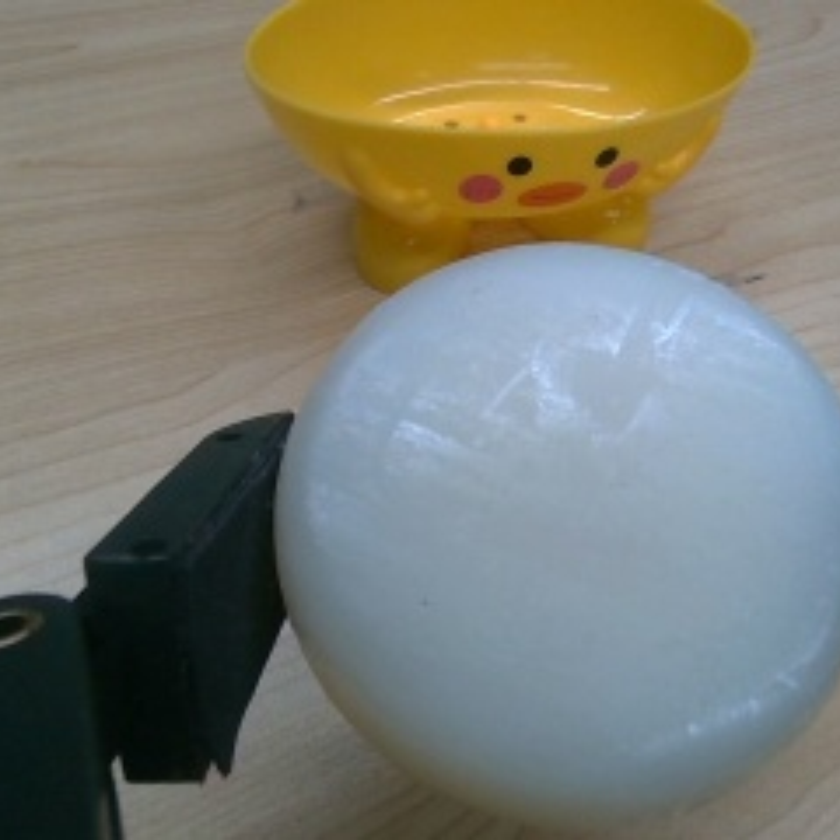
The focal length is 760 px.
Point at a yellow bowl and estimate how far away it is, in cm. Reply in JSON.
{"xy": [540, 64], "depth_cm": 21.9}
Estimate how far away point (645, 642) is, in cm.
7.1
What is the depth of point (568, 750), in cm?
6.9
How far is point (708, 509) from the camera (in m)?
0.07
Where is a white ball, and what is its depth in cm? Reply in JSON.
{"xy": [579, 512], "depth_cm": 7.5}
